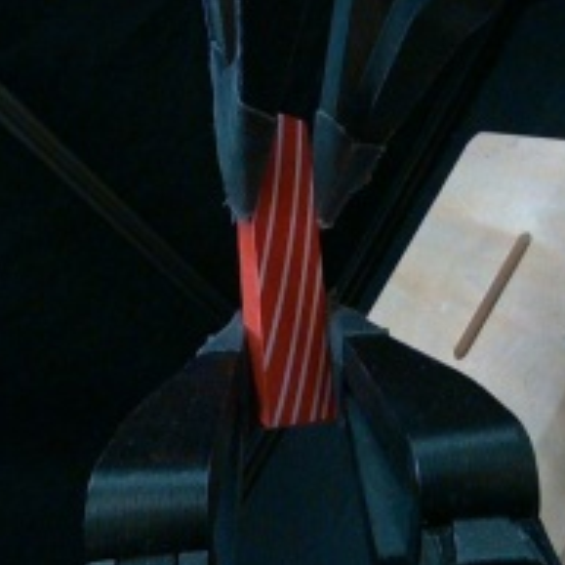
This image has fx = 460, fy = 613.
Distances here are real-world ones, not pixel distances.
* **point-to-point distance the spot at pixel (461,513)–the spot at pixel (411,197):** 24 inches
* **viewer distance to the spot at pixel (141,540):** 3 inches
* **the spot at pixel (95,516) to the spot at pixel (528,490) dist:** 3 inches
